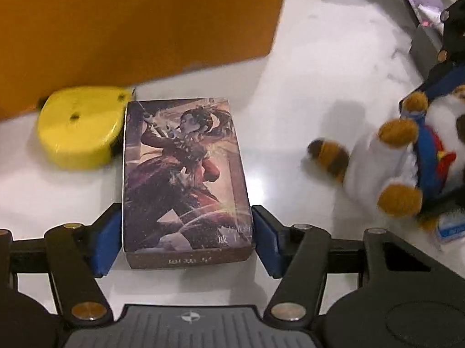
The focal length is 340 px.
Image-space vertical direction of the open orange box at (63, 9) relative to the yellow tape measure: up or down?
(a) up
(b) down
a

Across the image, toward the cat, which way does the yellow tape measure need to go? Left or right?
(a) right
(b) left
a

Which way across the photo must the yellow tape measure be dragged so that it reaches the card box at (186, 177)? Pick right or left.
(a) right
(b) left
a

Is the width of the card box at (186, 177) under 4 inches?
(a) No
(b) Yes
b

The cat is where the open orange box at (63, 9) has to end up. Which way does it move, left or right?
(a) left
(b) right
b

